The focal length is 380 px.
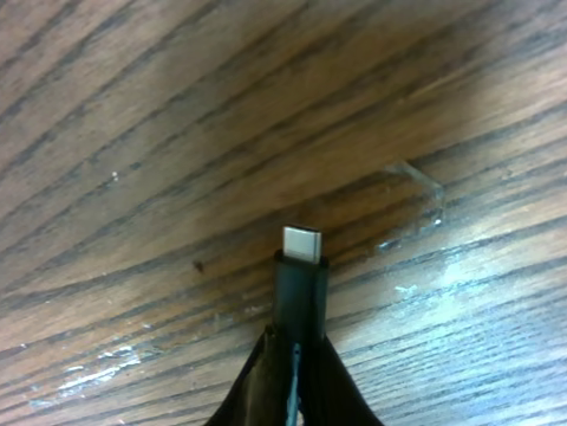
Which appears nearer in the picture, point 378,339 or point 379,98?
point 379,98

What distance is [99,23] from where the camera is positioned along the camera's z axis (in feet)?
0.24

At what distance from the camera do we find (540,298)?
0.08 m

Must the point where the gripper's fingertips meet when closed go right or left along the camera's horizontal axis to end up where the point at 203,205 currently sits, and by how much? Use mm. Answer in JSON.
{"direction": "left", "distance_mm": 22}

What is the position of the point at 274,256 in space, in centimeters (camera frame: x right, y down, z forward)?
(-0.2, 1.0, 8.7)

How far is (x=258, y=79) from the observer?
72 millimetres

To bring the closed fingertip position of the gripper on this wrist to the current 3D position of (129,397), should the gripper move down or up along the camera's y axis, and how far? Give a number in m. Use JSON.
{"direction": "down", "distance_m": 0.019}

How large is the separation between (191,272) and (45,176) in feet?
0.12

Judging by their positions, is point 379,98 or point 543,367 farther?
point 543,367

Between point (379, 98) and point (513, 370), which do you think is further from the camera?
point (513, 370)

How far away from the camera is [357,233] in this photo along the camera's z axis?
8.3 cm

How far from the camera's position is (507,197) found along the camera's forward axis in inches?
2.95

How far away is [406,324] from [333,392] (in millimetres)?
34

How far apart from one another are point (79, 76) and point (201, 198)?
3.3 centimetres

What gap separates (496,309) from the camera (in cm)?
8.6

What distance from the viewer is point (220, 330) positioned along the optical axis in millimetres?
99

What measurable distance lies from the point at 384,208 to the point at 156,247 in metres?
0.05

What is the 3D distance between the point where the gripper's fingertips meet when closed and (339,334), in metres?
0.01

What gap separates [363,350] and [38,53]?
0.314 feet

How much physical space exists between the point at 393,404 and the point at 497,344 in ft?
0.10

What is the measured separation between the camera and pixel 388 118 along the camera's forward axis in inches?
2.83

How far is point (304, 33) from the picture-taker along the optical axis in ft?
0.22

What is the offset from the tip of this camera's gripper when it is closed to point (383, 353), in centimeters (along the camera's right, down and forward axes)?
(2.0, 0.1, 0.0)

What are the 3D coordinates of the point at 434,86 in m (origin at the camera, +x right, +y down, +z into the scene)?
(0.028, -0.023, 0.068)

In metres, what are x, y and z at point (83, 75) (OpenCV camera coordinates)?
(-0.039, -0.027, 0.076)
